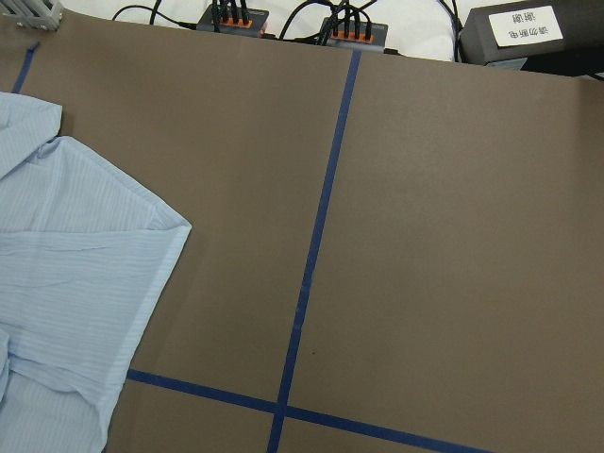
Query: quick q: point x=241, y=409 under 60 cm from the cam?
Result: yes
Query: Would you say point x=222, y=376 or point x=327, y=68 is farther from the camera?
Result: point x=327, y=68
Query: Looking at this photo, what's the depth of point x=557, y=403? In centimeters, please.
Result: 39.9 cm
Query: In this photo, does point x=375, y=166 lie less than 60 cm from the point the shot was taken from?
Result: yes
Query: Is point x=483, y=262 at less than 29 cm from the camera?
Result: no
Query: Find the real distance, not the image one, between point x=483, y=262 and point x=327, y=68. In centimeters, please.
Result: 27.7 cm
